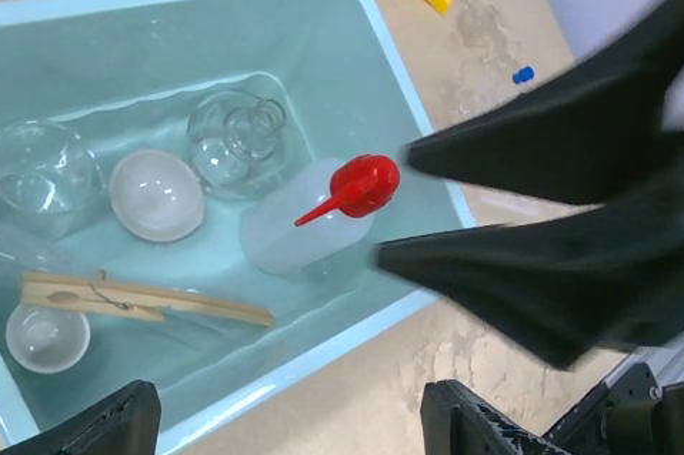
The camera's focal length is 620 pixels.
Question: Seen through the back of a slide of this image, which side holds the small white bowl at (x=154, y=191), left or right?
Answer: right

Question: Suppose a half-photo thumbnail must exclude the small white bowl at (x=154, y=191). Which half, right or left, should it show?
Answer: right

